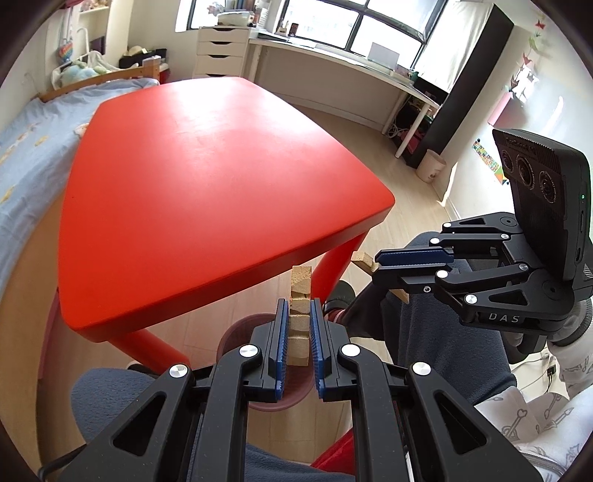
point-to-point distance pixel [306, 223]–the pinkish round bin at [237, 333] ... 0.321 m.
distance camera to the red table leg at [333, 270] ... 0.546 m.
